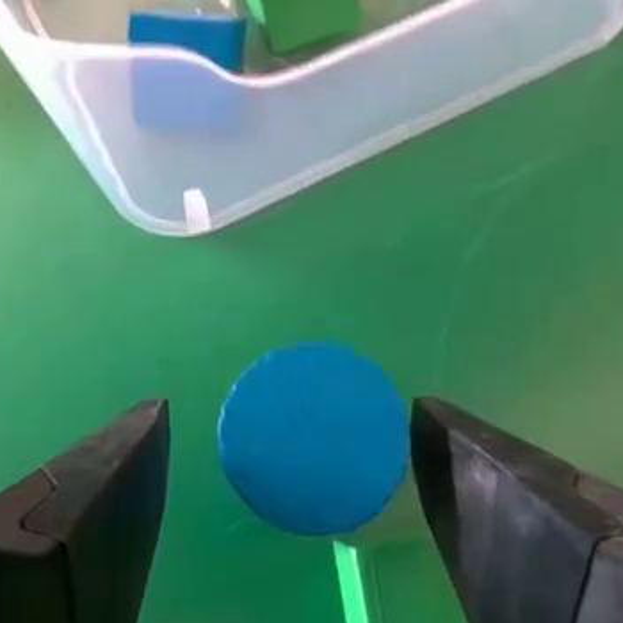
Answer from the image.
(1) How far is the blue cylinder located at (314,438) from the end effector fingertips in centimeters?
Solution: approx. 1.3 cm
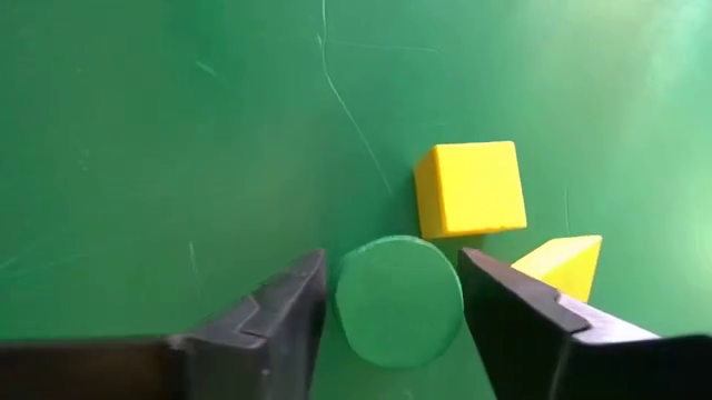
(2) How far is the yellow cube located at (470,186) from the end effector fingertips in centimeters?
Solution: approx. 3.7 cm
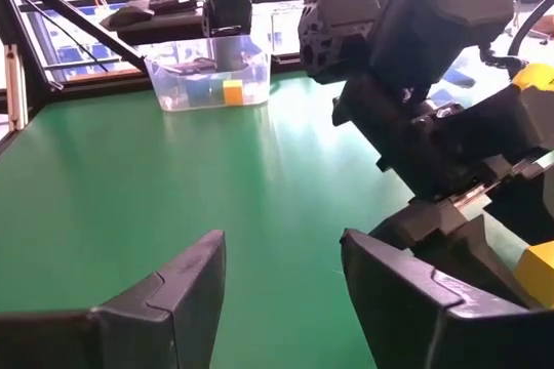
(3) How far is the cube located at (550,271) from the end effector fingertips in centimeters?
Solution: approx. 21.0 cm
